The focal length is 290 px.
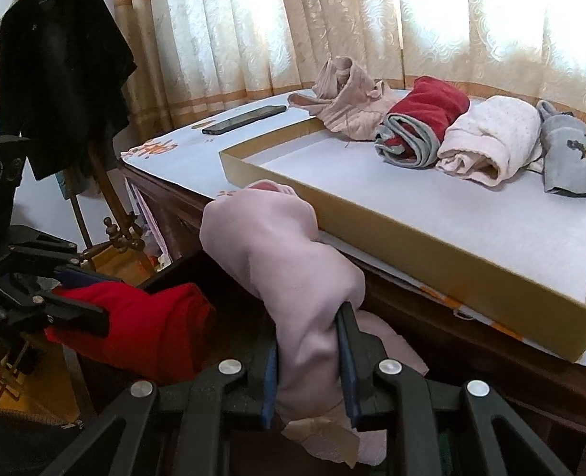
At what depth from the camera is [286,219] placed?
0.11 m

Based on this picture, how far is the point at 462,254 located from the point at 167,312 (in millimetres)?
128

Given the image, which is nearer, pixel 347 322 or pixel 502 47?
pixel 347 322

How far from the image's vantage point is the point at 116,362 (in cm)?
11.6

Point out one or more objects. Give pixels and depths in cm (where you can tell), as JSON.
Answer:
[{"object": "pink underwear", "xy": [288, 254], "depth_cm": 9.9}, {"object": "phone", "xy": [245, 118], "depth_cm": 48.2}, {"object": "shallow cardboard tray", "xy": [398, 230], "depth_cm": 11.9}, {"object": "red underwear", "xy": [145, 326], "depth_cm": 11.7}, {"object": "black jacket", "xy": [59, 73]}]

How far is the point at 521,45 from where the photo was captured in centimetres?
32.1

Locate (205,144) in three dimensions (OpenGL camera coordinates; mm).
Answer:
(-127, 134, -396)

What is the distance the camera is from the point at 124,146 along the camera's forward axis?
1.31 metres

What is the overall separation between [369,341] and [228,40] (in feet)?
3.14

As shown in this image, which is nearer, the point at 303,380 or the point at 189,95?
the point at 303,380

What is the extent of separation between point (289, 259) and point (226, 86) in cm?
95.3

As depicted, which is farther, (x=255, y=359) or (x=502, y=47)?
(x=502, y=47)

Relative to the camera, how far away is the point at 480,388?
6.0cm

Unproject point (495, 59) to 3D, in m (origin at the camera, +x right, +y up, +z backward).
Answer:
(0.383, 0.341, -0.382)

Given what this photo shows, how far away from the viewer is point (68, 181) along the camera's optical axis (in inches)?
36.15

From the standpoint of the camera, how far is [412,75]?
53.3 centimetres

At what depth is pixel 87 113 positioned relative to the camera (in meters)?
0.82

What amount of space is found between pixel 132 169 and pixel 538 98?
722 millimetres
